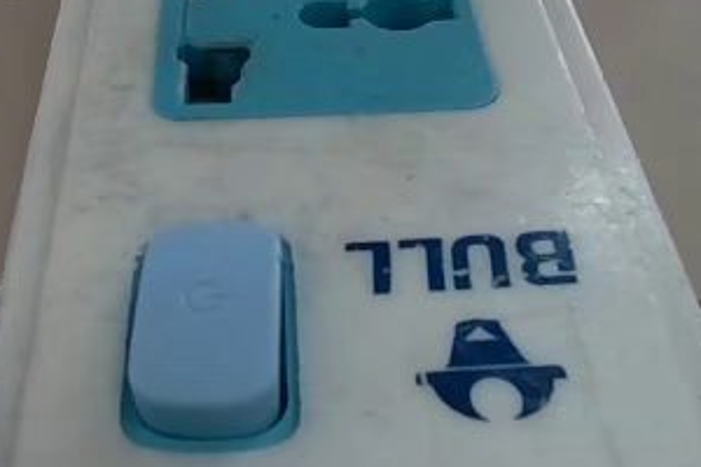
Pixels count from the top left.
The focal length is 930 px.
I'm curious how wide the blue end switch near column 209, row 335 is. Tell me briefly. Close to 1.2 centimeters.
